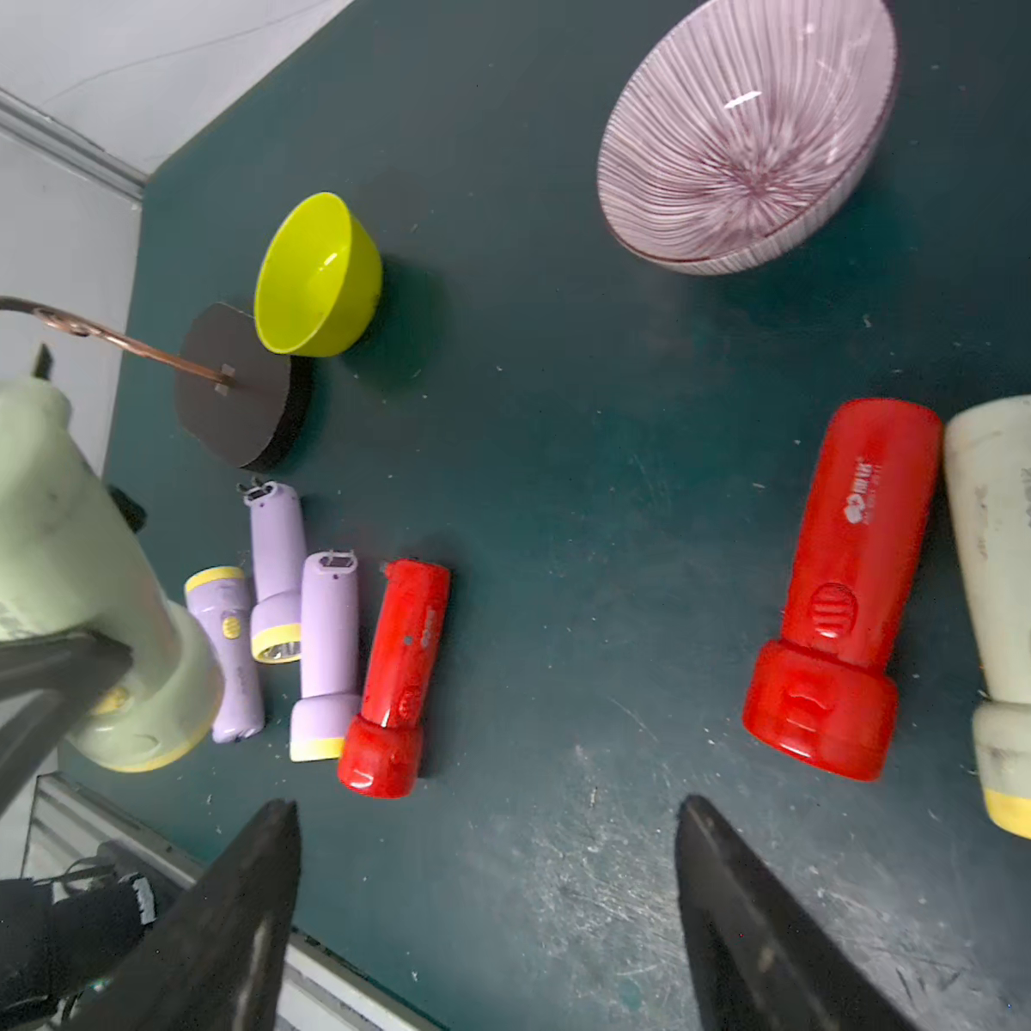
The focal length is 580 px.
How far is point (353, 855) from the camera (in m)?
0.36
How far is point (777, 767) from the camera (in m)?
0.23
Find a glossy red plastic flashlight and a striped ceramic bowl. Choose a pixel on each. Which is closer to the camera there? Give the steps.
Glossy red plastic flashlight: at (819, 710), depth ≈ 19.1 cm
Striped ceramic bowl: at (744, 131), depth ≈ 27.3 cm
Compare the depths: 19.1 < 27.3
Closer to the camera: glossy red plastic flashlight
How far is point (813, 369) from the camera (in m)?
0.25
